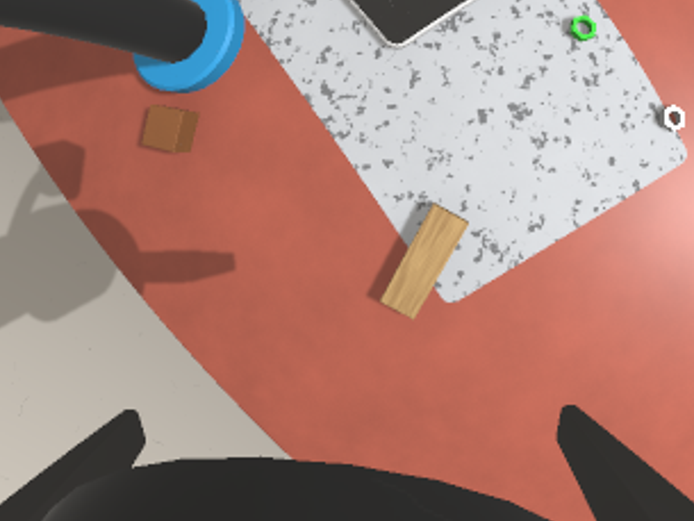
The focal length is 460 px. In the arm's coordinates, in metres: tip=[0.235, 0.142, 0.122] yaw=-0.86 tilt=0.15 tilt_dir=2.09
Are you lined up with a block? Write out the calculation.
Block: pixel (424, 260)
Spot straight below the gripper: (411, 263)
Offset right in the picture ≈ 0.008 m
Offset up in the picture ≈ 0.002 m
Picture right, in the arm's axes = (cos(yaw), sin(yaw)) = (cos(-0.86), sin(-0.86)) = (0.652, -0.758)
Picture up, in the arm's axes = (-sin(yaw), cos(yaw)) = (0.758, 0.652)
Move = offset right · picture right + offset up · picture up = 0.008 · (0.652, -0.758) + 0.002 · (0.758, 0.652) = (0.007, -0.005) m
Goal = tip + move = (0.235, 0.142) + (0.007, -0.005) = (0.242, 0.137) m
Distance to move = √(0.007² + (-0.005)²) = 0.009 m
Lined up (within 0.02 m)? 0.009 < 0.02, so yes
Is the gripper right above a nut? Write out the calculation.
Nut: pixel (665, 119)
Spot straight below the gripper: (411, 263)
Offset right in the picture ≈ 0.174 m
Offset up in the picture ≈ 0.106 m
Picture right, in the arm's axes = (cos(yaw), sin(yaw)) = (cos(-0.86), sin(-0.86)) = (0.652, -0.758)
Picture up, in the arm's axes = (-sin(yaw), cos(yaw)) = (0.758, 0.652)
Move = offset right · picture right + offset up · picture up = 0.174 · (0.652, -0.758) + 0.106 · (0.758, 0.652) = (0.194, -0.063) m
Goal = tip + move = (0.235, 0.142) + (0.194, -0.063) = (0.429, 0.079) m
Distance to move = √(0.194² + (-0.063)²) = 0.204 m
Lined up (within 0.02 m)? 0.204 ≥ 0.02, so no
